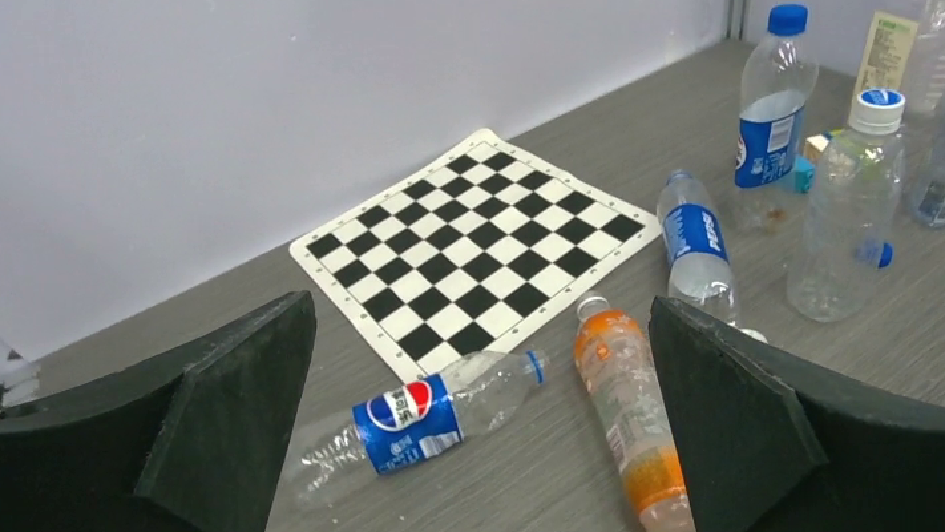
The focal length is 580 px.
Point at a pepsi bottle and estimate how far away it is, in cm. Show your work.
Pixel: (398, 428)
Endpoints: (398, 388), (429, 457)
Apparent span = √((429 − 398)² + (457 − 388)²) = 76 px
Real span ≈ 6.3 cm
Distance from the camera = focal length × real span / apparent span = 580 × 6.3 / 76 = 48.1 cm
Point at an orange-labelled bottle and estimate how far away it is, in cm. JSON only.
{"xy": [613, 349], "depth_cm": 46.3}
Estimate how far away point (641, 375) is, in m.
0.441
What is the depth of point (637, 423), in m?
0.410
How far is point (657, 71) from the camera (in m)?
0.929
